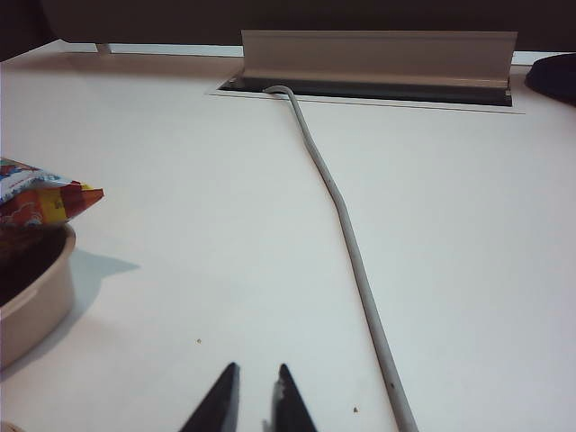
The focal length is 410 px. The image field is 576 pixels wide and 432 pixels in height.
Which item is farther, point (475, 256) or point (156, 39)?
point (156, 39)

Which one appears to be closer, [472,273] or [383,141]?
[472,273]

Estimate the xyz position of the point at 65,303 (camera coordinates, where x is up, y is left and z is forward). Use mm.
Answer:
(-56, 143, 258)

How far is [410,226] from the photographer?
0.310 metres

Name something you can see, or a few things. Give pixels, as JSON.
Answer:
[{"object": "grey cable", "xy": [351, 242]}]

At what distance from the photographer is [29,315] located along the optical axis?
22.7cm

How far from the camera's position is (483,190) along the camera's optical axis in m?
0.338

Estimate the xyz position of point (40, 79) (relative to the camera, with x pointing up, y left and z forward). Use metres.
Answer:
(0.224, 0.419, 0.682)

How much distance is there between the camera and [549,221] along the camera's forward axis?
30.1 centimetres

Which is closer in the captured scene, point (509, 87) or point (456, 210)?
point (456, 210)

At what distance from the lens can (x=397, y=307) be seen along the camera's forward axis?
0.251 meters

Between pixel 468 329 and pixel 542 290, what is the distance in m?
0.059

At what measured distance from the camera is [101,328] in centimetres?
25.8

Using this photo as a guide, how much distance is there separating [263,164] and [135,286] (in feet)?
0.570

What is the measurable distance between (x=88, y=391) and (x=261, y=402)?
96 mm

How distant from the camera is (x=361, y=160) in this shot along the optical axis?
0.391m

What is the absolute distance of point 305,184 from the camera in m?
0.369

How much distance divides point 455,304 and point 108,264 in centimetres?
24.3
